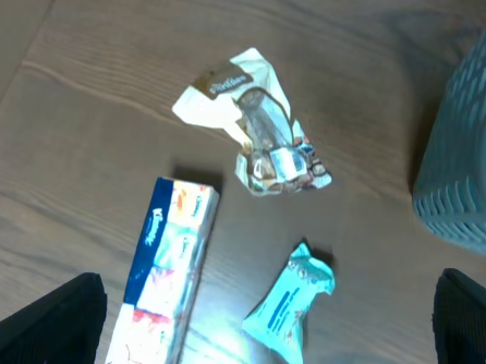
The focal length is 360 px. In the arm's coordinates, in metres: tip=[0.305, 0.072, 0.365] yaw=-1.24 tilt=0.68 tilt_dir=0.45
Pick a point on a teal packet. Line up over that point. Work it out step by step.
Teal packet: pixel (271, 325)
Going straight down, the gripper lands at: (267, 256)
Offset right in the picture ≈ 0.006 m
Offset up in the picture ≈ -0.077 m
Picture right, in the arm's axes = (cos(yaw), sin(yaw)) = (cos(-1.24), sin(-1.24)) = (0.325, -0.946)
Picture up, in the arm's axes = (-sin(yaw), cos(yaw)) = (0.946, 0.325)
Move = offset right × picture right + offset up × picture up = 0.006 × (0.325, -0.946) + (-0.077) × (0.946, 0.325) = (-0.071, -0.031) m
Goal = tip + move = (0.305, 0.072) + (-0.071, -0.031) = (0.234, 0.041) m
Length of the move = √((-0.071)² + (-0.031)²) = 0.077 m
Already lined up (within 0.02 m)? 0.077 ≥ 0.02, so no
